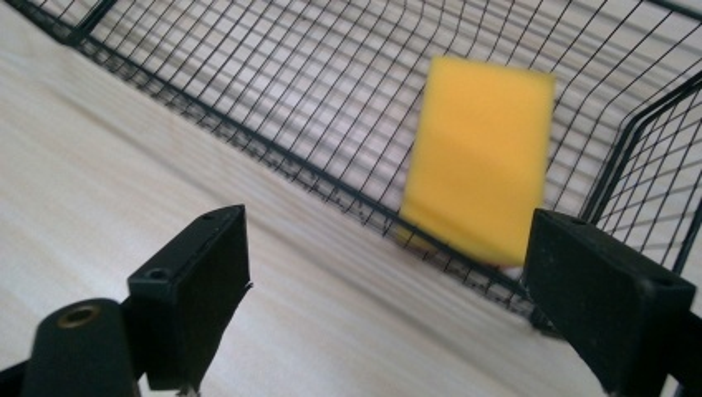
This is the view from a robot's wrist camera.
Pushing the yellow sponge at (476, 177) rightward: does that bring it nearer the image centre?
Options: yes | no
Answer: no
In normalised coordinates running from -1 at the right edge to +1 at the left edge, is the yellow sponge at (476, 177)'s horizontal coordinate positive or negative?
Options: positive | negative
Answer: negative
